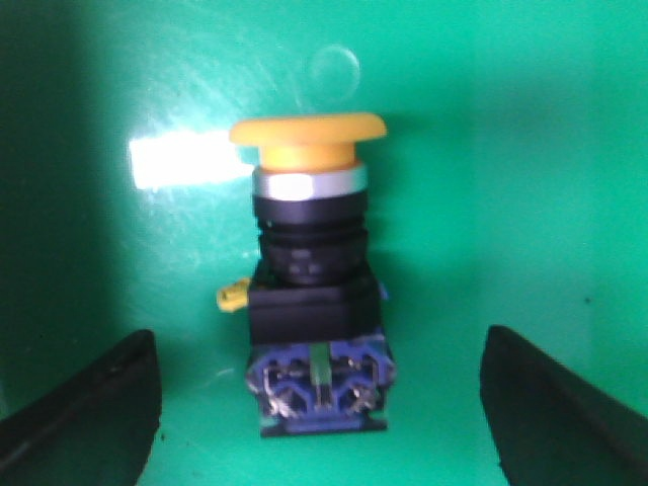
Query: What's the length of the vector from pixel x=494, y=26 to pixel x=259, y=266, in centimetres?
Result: about 9.5 centimetres
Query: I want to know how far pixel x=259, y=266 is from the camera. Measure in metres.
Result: about 0.127 metres
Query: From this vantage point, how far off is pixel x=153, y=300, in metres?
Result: about 0.146 metres
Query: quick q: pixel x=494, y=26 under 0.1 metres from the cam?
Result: no
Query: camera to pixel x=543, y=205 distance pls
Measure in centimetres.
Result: about 15.2 centimetres
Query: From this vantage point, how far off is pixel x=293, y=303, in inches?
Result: about 4.5 inches
